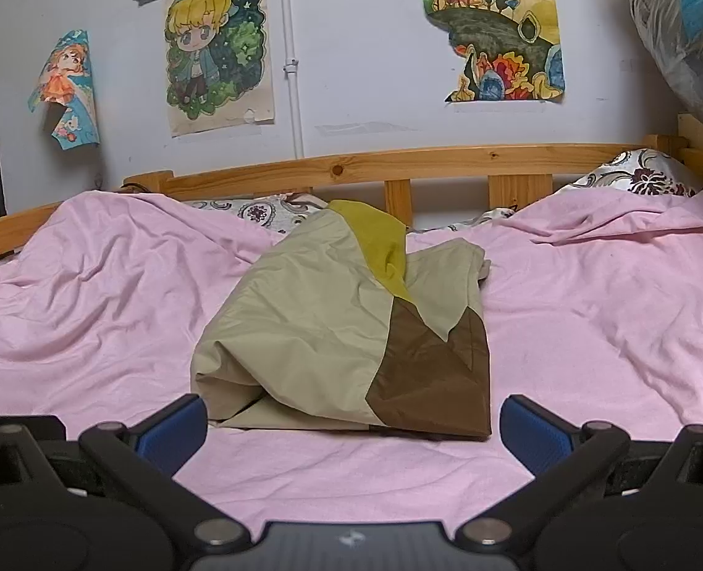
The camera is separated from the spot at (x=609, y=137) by 0.747 m.
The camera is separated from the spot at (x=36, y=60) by 0.972 m.
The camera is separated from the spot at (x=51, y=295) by 0.478 m.
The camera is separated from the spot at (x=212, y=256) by 0.642 m.
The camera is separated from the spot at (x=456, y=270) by 0.476 m.
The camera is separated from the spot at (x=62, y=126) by 0.794 m.
